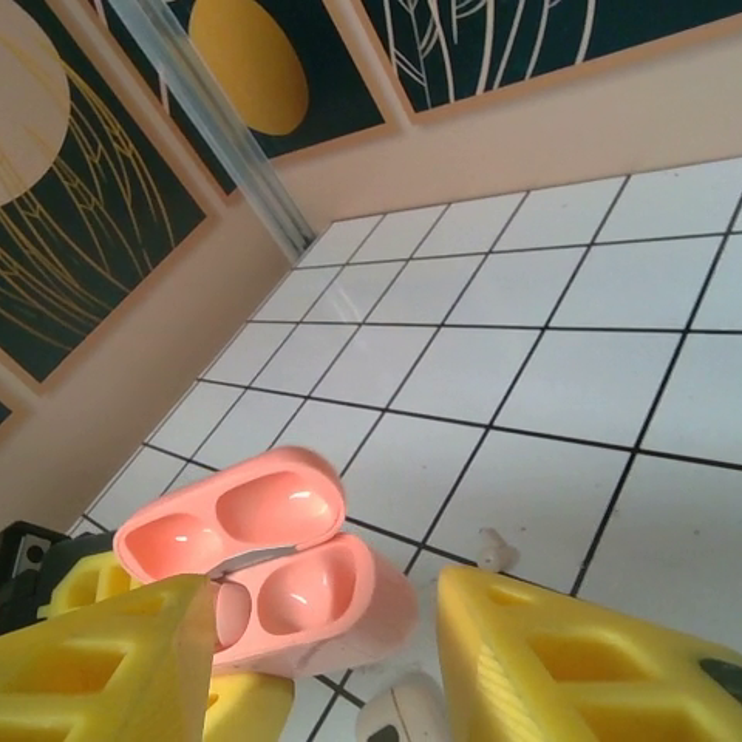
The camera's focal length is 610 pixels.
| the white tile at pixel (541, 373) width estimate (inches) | 3.6 |
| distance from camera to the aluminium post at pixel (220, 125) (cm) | 80.0 |
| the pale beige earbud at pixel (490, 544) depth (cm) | 36.4 |
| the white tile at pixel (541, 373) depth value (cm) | 44.3 |
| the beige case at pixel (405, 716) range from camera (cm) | 32.2 |
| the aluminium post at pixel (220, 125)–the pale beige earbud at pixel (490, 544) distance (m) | 0.653 |
